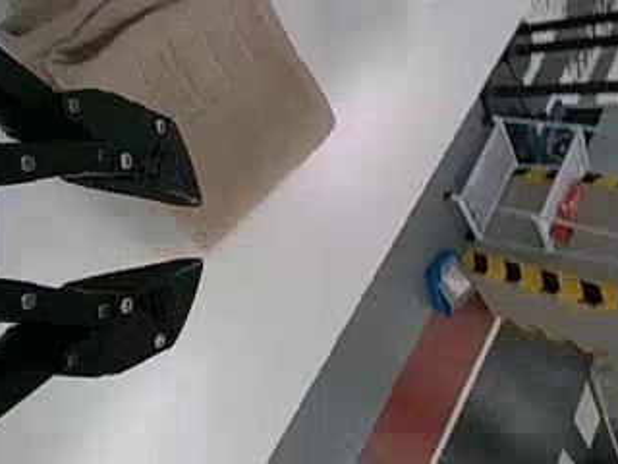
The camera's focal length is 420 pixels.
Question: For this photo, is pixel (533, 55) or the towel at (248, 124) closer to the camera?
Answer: the towel at (248, 124)

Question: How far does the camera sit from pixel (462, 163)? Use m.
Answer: 2.151 m

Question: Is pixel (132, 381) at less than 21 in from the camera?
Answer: yes

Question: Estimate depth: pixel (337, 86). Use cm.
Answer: 45.7 cm

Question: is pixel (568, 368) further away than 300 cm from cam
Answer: yes

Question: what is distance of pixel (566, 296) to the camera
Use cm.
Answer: 191.2 cm

